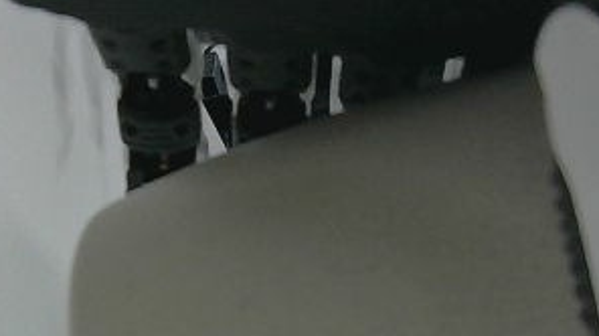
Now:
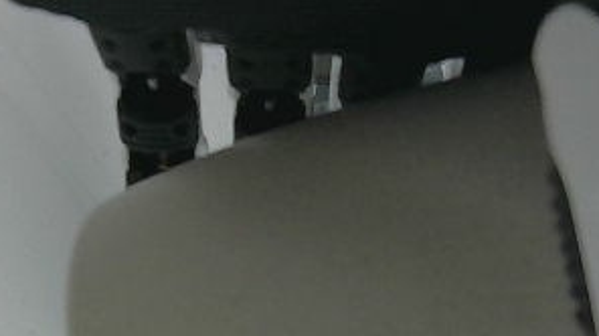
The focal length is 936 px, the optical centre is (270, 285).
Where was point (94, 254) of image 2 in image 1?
moved
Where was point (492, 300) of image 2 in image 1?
moved
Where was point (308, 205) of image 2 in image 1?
moved
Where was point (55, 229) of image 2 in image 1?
out of view
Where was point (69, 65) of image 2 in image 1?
out of view
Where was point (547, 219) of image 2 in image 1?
on the gripper
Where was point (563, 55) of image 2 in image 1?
on the gripper
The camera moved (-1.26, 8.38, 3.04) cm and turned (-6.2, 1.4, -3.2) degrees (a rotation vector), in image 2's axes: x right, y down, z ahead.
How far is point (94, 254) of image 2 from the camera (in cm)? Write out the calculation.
Same point in image 1: it moved, so can't triangulate
Estimated depth ≈ 13.5 cm
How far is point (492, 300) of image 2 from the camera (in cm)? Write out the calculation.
Same point in image 1: it moved, so can't triangulate
Estimated depth ≈ 10.4 cm
